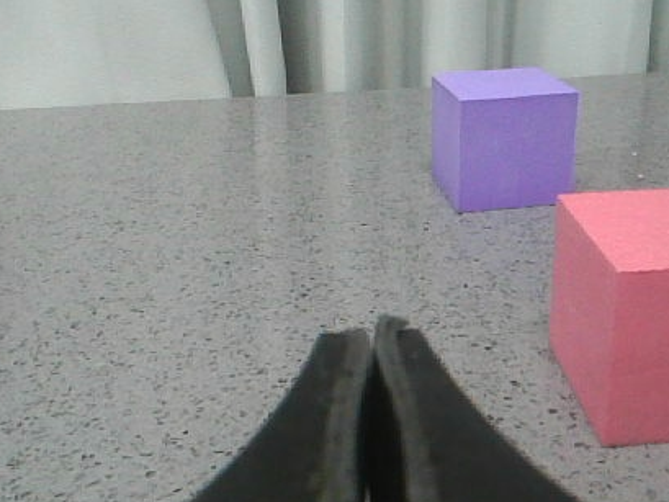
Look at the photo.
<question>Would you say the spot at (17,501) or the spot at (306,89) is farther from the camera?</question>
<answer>The spot at (306,89)</answer>
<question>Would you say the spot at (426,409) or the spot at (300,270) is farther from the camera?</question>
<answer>The spot at (300,270)</answer>
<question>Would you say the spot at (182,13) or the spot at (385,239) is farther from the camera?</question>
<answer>The spot at (182,13)</answer>
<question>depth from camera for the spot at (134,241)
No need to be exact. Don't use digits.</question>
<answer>Forty centimetres</answer>
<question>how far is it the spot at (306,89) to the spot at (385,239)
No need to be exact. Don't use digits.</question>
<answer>Thirty-three centimetres</answer>
